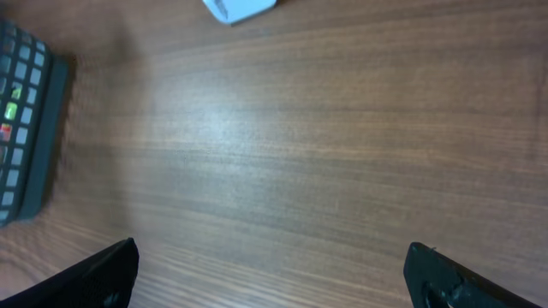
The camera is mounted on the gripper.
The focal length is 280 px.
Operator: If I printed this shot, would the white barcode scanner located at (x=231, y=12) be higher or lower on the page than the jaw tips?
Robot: higher
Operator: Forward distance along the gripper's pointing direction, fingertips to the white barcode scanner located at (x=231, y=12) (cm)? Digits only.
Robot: 33.6
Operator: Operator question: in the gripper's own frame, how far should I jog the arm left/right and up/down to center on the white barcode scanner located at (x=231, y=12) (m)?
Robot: left by 0.055; up by 0.089
